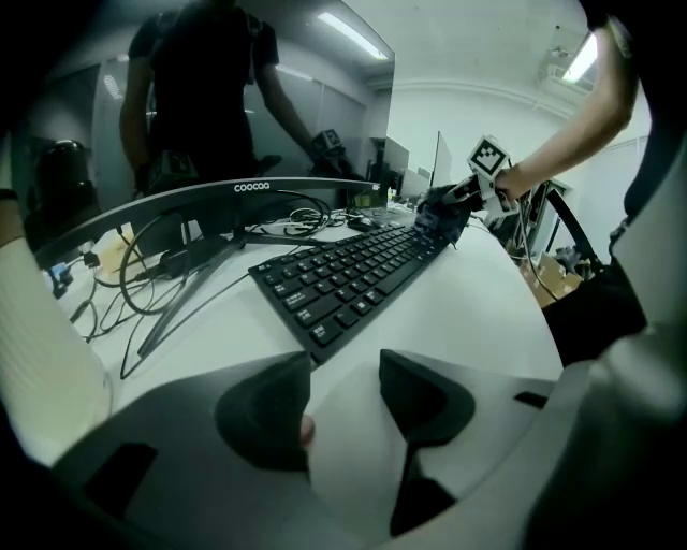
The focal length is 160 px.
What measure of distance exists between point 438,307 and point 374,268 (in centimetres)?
9.5

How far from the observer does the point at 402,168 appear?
42.35 inches

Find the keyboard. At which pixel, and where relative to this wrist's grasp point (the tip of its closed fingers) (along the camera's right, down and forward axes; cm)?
(354, 274), offset (0.6, -5.2, 8.1)

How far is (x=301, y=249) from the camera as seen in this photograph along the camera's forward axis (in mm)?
265

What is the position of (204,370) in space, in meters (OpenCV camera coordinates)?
(-0.103, 0.072, 0.087)

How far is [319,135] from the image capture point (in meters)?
0.20

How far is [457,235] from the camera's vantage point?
35.8cm

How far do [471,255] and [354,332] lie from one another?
1.341ft

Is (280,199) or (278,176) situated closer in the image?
(278,176)

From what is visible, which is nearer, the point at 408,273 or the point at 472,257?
the point at 408,273

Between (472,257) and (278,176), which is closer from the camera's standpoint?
(278,176)

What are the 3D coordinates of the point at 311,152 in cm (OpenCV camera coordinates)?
(-4.7, -18.1, 20.5)

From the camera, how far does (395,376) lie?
7.4 cm

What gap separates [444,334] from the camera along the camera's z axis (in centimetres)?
13.9

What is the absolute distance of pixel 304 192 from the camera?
1.351 feet

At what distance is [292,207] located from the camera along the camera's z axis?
1.363 feet

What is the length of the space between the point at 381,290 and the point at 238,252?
0.775 ft

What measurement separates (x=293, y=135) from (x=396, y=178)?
1080mm
